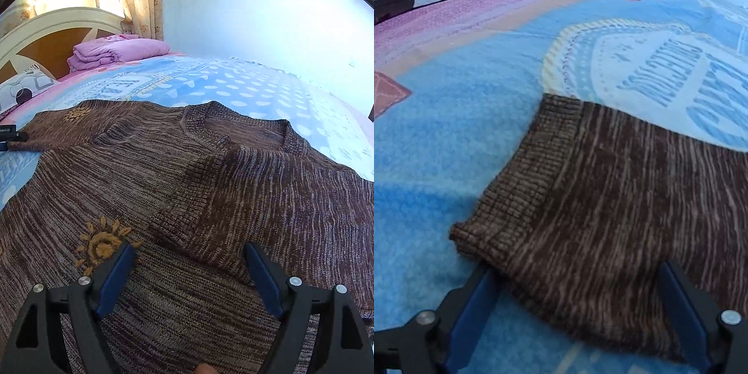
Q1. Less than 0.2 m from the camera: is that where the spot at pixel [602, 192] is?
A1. yep

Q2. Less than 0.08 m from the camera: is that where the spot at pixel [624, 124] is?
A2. nope

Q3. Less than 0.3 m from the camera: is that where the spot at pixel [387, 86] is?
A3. yep

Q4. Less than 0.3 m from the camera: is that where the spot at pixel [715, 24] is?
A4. nope

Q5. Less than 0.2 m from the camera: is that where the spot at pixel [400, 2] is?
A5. nope

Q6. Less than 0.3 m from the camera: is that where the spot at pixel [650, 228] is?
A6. yep

